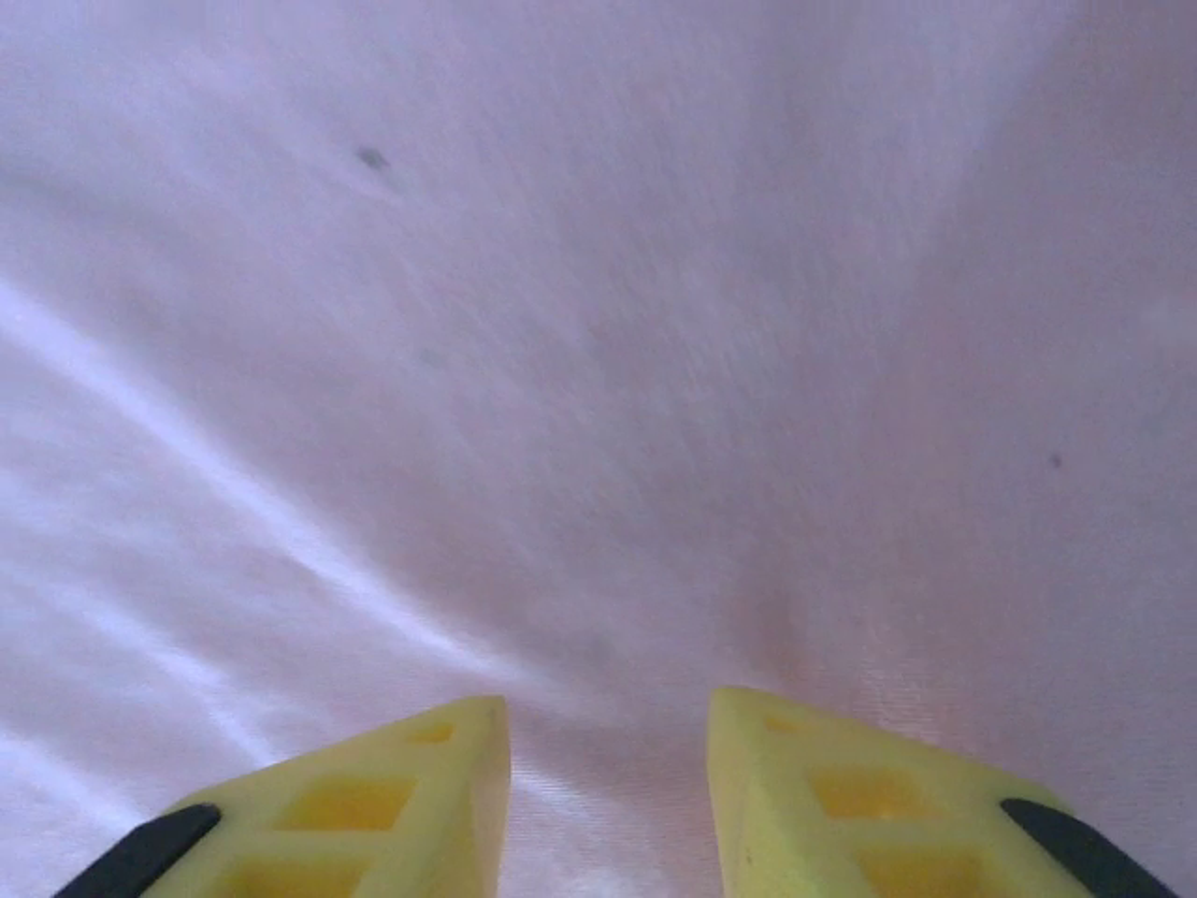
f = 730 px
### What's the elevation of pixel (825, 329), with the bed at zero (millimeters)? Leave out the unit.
0

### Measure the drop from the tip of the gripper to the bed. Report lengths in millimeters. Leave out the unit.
20

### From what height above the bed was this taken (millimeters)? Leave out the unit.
97

